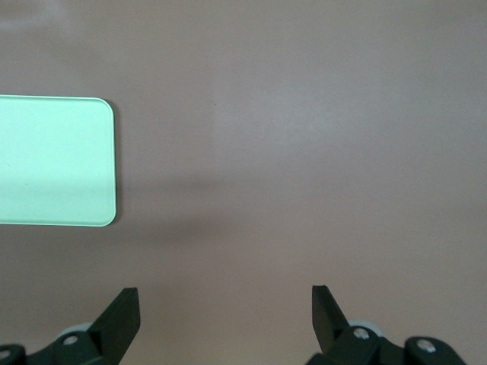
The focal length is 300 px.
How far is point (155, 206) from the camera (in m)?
0.624
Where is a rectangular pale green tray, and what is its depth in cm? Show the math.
Pixel: (56, 140)
Endpoints: (58, 97), (58, 224)
Size in the image = 224 − 97 = 127 px
Physical size ≈ 26.6 cm
Distance = focal length × physical size ÷ size in the image = 300 × 26.6 ÷ 127 = 62.8 cm
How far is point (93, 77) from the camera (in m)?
0.589
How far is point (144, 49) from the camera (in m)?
0.581
